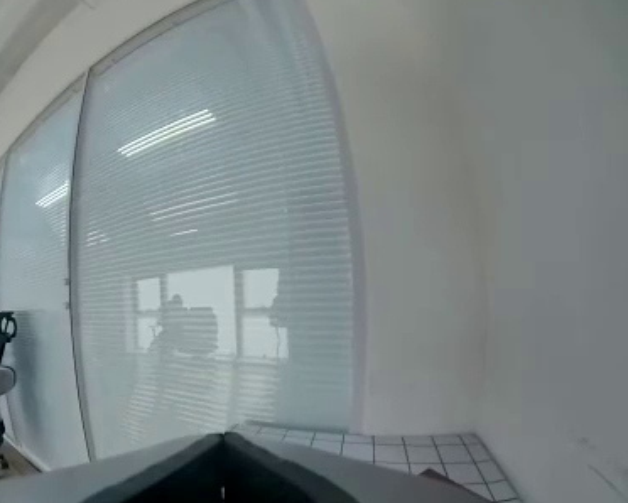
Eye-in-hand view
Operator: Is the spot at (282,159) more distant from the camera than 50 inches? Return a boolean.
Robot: False
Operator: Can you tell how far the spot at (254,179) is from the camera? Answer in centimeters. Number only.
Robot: 67.9
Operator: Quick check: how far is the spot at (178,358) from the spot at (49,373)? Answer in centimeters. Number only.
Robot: 85.2
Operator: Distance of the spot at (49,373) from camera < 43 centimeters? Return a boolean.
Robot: False
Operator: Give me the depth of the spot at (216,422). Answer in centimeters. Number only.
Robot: 56.7
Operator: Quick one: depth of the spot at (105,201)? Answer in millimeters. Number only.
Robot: 751
